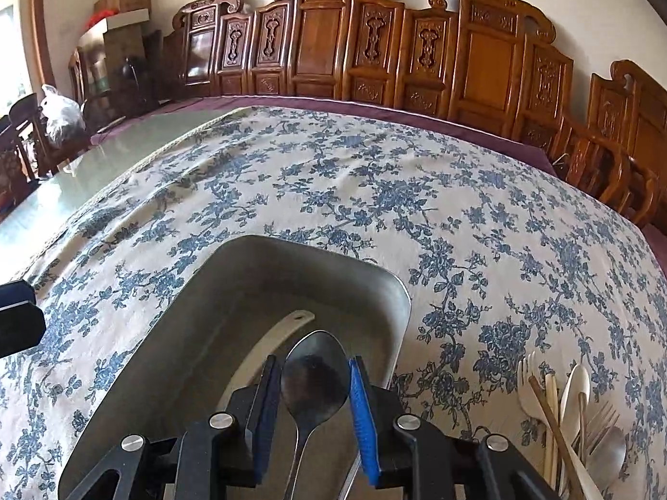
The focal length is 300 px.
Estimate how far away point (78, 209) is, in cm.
34.0
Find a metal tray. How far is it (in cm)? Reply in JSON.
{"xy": [200, 301], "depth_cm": 17.5}
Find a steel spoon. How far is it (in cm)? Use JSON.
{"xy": [312, 385], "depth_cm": 11.1}
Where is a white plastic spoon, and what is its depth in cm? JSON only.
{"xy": [286, 326], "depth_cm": 20.3}
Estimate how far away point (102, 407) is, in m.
0.111
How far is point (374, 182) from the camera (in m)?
0.335
